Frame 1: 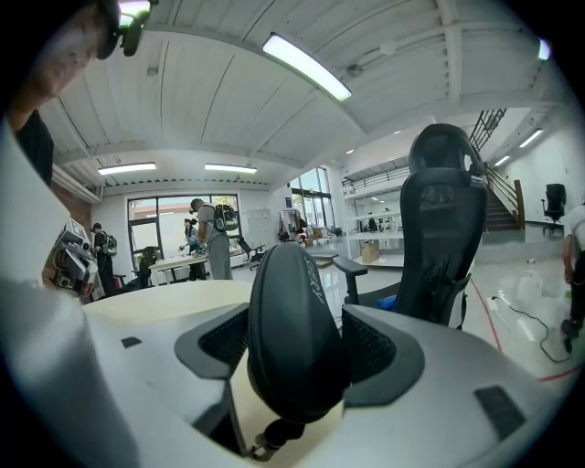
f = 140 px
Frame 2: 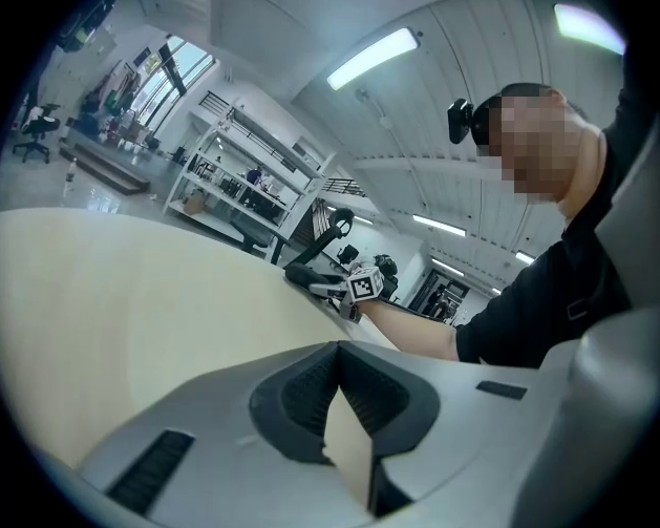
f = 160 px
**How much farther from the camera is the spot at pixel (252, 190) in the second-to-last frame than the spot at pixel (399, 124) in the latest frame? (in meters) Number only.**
3.06

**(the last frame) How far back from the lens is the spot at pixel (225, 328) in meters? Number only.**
0.19

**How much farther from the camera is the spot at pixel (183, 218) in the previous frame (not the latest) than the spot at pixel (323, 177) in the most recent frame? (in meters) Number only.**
0.79

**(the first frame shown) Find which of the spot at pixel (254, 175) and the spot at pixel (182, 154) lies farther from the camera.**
spot at pixel (254, 175)

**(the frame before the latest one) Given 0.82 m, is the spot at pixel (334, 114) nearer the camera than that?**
No.

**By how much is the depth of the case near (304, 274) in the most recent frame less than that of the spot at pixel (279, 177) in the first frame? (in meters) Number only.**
3.98

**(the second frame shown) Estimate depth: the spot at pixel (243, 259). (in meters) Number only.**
0.42

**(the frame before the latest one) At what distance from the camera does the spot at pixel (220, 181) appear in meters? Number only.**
3.91

